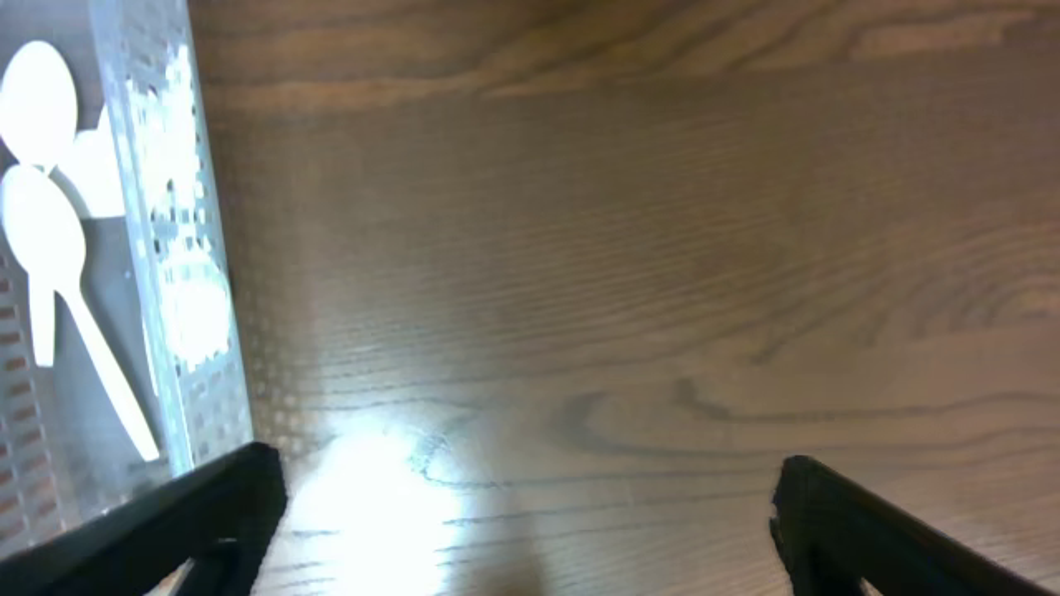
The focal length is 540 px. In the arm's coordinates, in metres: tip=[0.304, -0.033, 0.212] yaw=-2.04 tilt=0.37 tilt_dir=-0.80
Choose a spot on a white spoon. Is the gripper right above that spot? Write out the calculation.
White spoon: at (42, 224)
Spot straight below the gripper: (480, 323)
Gap right in the image: about -0.228 m
Gap up in the image: about 0.057 m
Image right, in the arm's axes = (cos(yaw), sin(yaw)) = (cos(-2.04), sin(-2.04)) = (-0.452, -0.892)
Image up, in the arm's axes = (-sin(yaw), cos(yaw)) = (0.892, -0.452)
Move = gap right * image right + gap up * image up = -0.228 * (-0.452, -0.892) + 0.057 * (0.892, -0.452) = (0.154, 0.178) m
New position = tip + move = (0.304, -0.033) + (0.154, 0.178) = (0.458, 0.145) m
Length of the move = sqrt(0.154^2 + 0.178^2) = 0.235 m
Lined up (within 0.02 m)? 0.235 >= 0.02, so no
